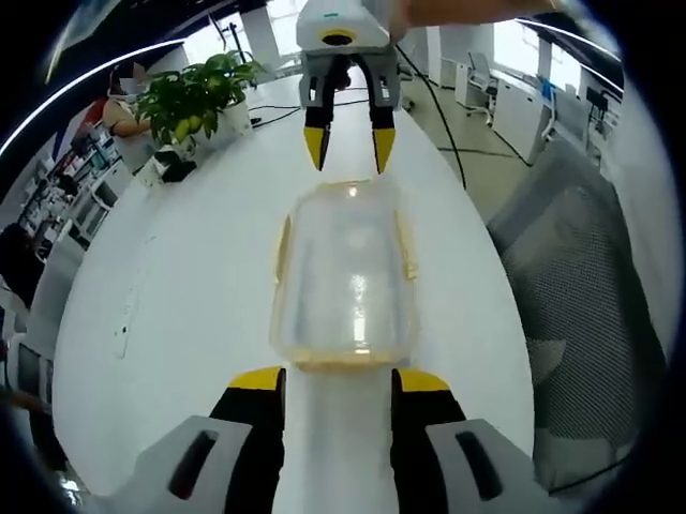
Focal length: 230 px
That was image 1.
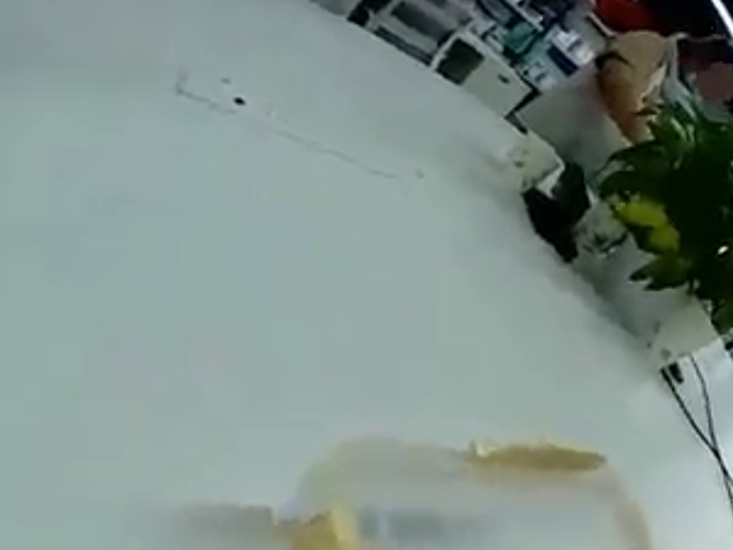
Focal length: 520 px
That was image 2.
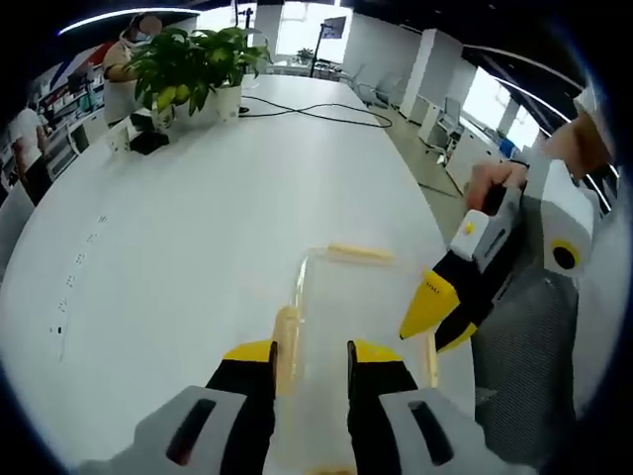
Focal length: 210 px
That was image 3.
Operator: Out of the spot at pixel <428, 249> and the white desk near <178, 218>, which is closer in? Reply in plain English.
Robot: I'd say the white desk near <178, 218>.
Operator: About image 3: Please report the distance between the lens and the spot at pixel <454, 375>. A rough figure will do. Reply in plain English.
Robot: Its depth is about 18 cm.
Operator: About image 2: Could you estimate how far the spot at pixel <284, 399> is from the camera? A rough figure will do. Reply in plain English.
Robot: Estimated at 22 cm.
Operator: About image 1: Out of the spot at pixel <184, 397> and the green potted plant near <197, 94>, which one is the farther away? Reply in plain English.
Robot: My answer is the green potted plant near <197, 94>.
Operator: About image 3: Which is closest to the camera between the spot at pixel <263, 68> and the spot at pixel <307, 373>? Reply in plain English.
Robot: The spot at pixel <307, 373>, it seems.
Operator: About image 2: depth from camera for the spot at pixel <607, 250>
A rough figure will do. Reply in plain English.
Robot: I'd say 73 cm.
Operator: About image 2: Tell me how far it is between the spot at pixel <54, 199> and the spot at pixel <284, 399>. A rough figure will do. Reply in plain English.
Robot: It comes to 15 cm.
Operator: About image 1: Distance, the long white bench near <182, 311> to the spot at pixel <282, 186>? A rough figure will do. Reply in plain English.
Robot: approx 26 cm
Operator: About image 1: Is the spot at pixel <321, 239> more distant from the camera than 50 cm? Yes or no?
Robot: No.
